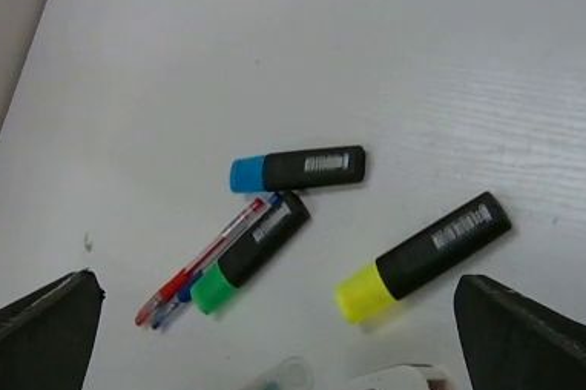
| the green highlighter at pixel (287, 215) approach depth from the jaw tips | 170 mm |
